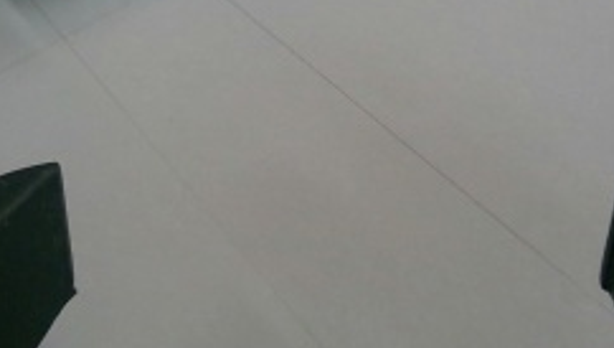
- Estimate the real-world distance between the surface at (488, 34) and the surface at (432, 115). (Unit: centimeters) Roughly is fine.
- Looks like 7cm.
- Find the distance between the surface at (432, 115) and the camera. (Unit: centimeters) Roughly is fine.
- Its depth is about 27cm.
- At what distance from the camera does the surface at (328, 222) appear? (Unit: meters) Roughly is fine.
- Close to 0.25m.
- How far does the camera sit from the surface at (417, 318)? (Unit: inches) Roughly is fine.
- I'd estimate 9in.
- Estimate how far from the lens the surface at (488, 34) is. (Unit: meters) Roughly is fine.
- Roughly 0.30m from the viewpoint.
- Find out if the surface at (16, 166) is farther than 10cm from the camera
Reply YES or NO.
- YES.
